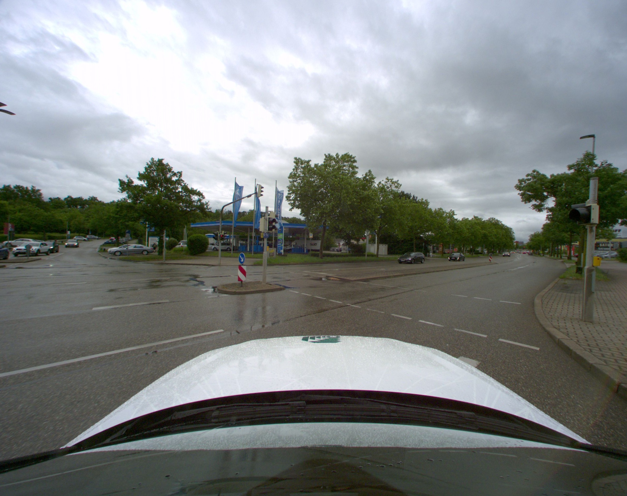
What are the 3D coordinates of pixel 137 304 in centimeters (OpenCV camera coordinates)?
(-456, 145, 594)

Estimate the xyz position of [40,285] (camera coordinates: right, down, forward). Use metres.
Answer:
(-9.86, 1.37, 8.33)

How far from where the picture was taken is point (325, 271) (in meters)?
16.2

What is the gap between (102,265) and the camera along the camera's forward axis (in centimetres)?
1780

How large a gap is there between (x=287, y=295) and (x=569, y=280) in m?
14.9

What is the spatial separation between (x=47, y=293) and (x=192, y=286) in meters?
3.81

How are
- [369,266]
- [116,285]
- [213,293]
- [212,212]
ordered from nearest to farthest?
[213,293], [116,285], [369,266], [212,212]

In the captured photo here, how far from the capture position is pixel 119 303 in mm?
6077

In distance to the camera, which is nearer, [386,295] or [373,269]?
[386,295]

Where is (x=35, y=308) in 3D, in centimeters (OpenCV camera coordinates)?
(-656, 141, 544)

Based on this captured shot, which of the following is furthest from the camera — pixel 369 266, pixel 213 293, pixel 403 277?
pixel 369 266

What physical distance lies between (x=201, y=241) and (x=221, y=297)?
27949 millimetres

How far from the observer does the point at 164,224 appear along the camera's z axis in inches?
1077

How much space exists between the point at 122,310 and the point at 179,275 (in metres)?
6.84

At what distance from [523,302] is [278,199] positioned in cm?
2830

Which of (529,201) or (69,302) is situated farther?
(529,201)

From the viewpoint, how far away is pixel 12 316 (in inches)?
191

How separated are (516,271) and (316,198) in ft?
63.0

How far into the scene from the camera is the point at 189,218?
96.8 ft

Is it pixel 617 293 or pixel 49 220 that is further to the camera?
pixel 49 220

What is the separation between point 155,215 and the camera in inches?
980

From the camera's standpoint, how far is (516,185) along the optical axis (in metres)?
23.6

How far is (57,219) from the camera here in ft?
184
